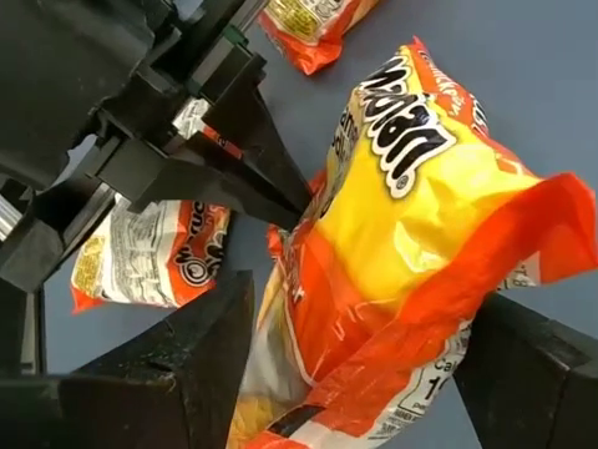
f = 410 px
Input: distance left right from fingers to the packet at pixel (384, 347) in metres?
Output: 0.003 to the right
